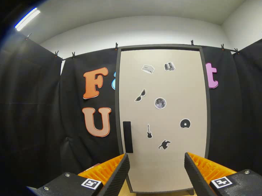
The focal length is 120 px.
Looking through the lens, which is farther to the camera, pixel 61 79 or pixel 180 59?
pixel 61 79

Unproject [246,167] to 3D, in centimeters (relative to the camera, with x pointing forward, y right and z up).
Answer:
(48.7, 102.8, -75.4)

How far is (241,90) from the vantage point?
2.541ft

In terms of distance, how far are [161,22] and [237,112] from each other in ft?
4.872

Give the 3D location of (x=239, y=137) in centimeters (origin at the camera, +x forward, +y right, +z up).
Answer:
(73.4, 105.7, -44.4)

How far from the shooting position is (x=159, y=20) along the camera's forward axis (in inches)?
46.09

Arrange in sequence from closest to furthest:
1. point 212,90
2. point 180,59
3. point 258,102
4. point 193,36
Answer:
1. point 180,59
2. point 258,102
3. point 212,90
4. point 193,36

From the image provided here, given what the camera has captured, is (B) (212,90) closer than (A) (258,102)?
No

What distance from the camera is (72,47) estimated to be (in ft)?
4.091

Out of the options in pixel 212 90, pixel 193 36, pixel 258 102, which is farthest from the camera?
pixel 193 36

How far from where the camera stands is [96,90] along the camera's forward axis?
103.0cm

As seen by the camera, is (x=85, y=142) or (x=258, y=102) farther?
(x=85, y=142)

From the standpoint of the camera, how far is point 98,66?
106.2cm

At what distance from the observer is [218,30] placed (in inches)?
40.48

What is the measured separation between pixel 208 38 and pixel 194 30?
0.211m

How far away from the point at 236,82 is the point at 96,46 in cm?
155.6

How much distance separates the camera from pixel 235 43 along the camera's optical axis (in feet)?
2.828

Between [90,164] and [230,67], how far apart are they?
6.074 feet

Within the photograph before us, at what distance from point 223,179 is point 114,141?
3.226ft

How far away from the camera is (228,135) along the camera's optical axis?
0.814 metres

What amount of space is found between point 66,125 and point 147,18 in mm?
1677

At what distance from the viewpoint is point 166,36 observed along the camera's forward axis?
1.112 metres

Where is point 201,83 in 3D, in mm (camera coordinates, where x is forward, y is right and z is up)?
(384, 257, 66)
